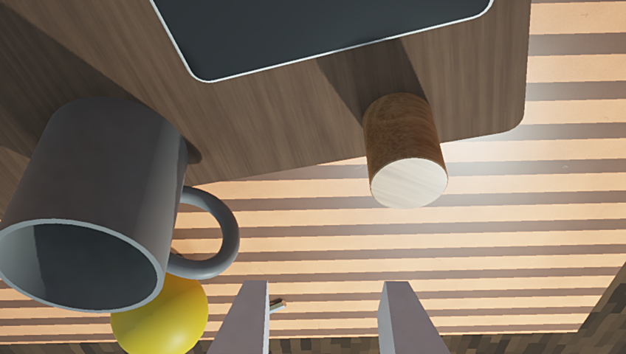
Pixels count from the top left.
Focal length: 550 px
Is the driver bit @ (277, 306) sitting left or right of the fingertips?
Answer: Left.
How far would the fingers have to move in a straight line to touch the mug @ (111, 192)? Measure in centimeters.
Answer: 15.3 centimeters.
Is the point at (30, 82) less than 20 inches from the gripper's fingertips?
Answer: Yes.
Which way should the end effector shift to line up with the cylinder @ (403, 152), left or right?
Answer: Right.
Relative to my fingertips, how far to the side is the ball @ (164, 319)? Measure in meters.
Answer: Left: 0.097 meters.
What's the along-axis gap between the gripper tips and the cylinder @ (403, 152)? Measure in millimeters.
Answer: 116 millimeters.
